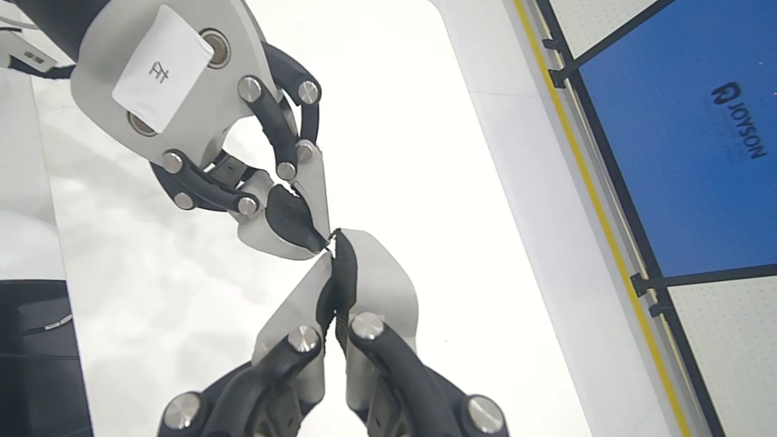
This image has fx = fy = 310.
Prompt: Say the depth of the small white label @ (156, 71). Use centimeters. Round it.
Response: 11 centimeters.

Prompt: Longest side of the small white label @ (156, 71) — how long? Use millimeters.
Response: 41 millimeters.

